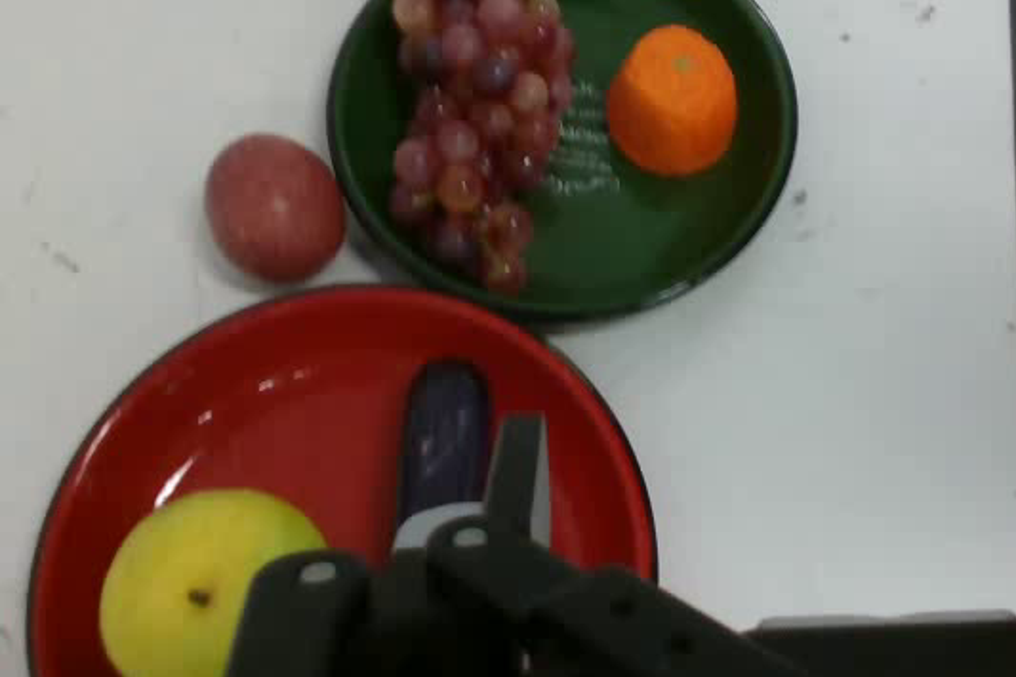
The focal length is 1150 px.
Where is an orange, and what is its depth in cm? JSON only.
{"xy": [671, 98], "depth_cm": 52.8}
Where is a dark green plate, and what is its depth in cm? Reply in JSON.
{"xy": [629, 237], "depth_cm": 55.0}
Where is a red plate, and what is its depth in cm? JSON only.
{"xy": [281, 399], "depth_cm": 50.6}
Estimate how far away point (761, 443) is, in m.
0.518
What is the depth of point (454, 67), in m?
0.519
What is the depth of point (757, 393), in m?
0.527
